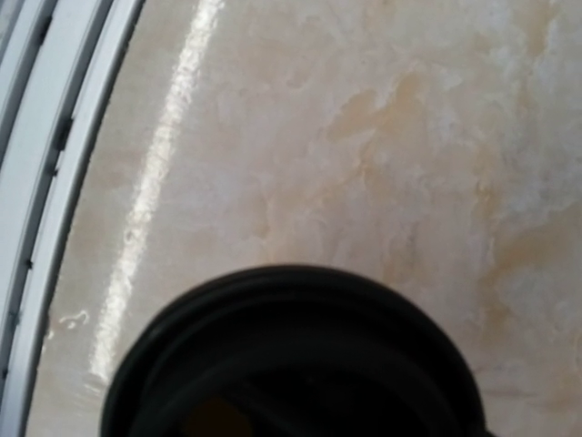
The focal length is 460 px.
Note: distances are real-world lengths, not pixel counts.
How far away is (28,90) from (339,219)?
160mm

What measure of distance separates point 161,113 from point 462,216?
144 millimetres

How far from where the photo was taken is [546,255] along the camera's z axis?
205 millimetres

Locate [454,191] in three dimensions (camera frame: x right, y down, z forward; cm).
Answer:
(7.6, -1.2, 20.4)

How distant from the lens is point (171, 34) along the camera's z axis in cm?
20.2

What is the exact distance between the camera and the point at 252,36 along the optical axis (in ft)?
0.664

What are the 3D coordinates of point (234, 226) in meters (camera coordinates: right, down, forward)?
(-0.023, 0.003, 0.204)

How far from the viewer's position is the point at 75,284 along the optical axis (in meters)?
0.205

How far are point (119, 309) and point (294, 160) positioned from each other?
105mm

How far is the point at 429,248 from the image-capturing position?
0.204m

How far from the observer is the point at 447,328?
20.5 cm

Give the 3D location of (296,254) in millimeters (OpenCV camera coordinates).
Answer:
(5, 16, 204)

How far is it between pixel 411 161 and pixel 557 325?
0.110 m

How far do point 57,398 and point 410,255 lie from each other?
0.600 ft

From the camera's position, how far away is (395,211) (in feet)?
0.669

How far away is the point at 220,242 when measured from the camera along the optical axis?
204mm

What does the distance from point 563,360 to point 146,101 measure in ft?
0.776

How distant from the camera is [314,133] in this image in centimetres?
20.3
